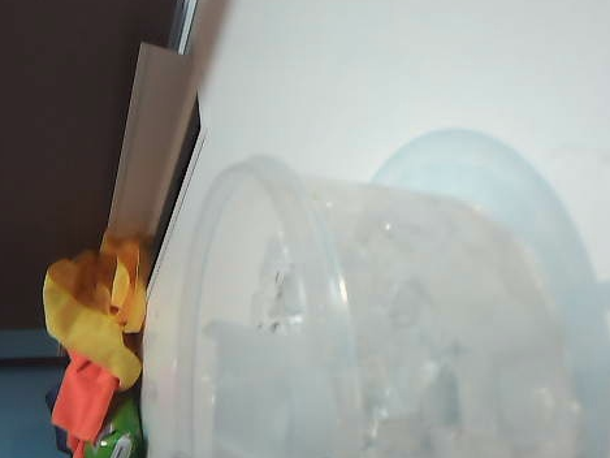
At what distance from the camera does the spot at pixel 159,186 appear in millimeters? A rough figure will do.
770 millimetres
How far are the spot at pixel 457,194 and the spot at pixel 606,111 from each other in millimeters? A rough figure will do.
60 millimetres
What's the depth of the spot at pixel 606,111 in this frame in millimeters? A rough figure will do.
149 millimetres
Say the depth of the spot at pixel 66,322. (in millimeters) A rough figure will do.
830 millimetres
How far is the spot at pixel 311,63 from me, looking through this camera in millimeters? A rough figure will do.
328 millimetres
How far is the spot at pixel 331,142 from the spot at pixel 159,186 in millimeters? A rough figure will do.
513 millimetres
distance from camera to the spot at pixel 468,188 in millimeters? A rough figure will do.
196 millimetres
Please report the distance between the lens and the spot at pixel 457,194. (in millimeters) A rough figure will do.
201 millimetres
